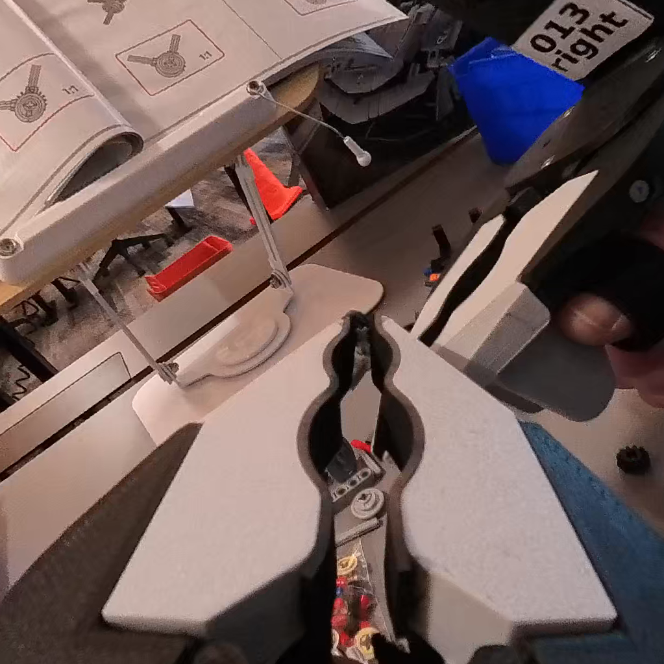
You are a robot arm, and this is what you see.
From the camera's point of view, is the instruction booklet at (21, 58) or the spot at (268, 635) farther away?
the instruction booklet at (21, 58)
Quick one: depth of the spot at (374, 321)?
13.5 cm
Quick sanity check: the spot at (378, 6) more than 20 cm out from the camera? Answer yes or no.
yes
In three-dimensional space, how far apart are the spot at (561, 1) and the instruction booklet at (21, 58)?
32.8 cm
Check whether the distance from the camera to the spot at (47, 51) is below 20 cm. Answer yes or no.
no
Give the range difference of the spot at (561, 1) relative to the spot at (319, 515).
9.9 cm
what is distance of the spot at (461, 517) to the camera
7.4 cm
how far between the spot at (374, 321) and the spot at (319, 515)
6.8 cm
